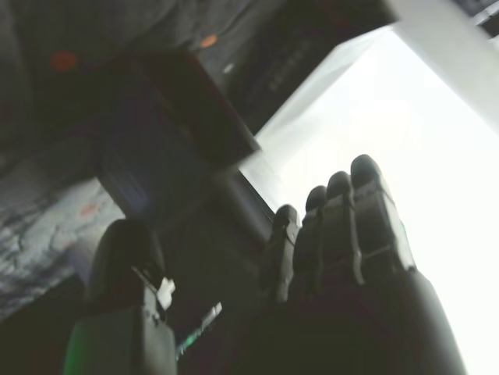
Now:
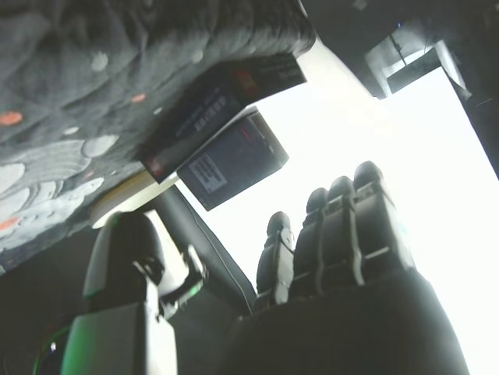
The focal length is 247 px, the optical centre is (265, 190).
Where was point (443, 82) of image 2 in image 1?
out of view
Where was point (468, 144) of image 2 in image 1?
out of view
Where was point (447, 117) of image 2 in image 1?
out of view
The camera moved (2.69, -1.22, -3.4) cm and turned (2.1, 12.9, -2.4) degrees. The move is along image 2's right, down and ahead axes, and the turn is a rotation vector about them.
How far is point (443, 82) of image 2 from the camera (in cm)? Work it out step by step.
Match in image 1: out of view, so can't triangulate
Depth by eye ≈ 29.7 cm
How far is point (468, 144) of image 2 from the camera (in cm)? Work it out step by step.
Match in image 1: out of view, so can't triangulate
Depth by eye ≈ 31.5 cm
